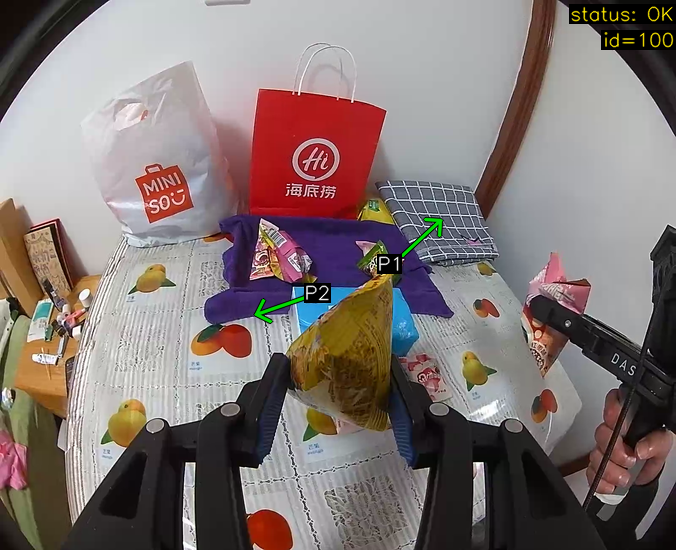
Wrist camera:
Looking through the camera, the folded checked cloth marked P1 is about 59.5 centimetres away.
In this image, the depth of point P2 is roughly 35.0 centimetres.
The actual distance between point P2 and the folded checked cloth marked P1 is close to 49.5 centimetres.
